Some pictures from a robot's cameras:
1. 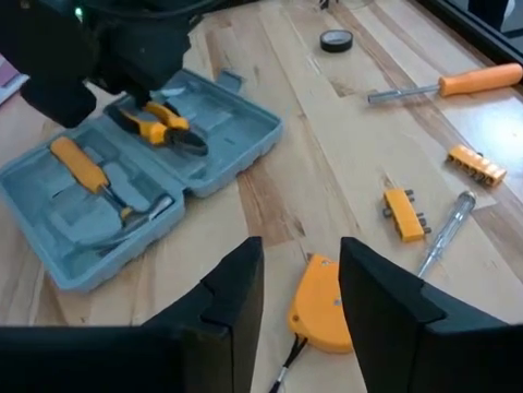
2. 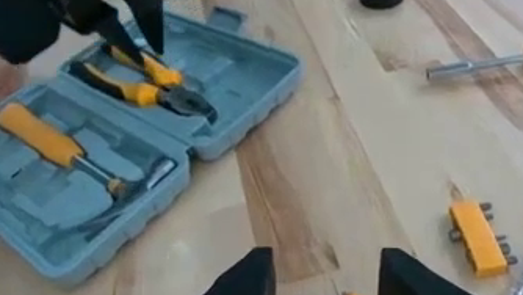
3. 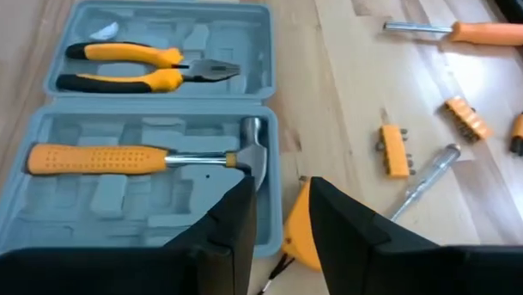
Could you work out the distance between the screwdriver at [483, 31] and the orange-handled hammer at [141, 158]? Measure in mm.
386 mm.

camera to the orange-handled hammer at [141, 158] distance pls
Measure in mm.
221 mm.

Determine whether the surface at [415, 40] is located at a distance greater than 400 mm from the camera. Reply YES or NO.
NO.

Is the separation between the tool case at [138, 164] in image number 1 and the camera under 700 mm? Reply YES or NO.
YES.

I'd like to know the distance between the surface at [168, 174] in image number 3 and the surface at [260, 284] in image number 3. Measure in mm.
113 mm.

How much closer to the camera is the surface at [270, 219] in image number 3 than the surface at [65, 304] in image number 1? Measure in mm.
94 mm.

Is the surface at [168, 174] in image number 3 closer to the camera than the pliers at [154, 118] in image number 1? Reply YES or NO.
YES.

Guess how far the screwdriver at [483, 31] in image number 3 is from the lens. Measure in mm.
311 mm.

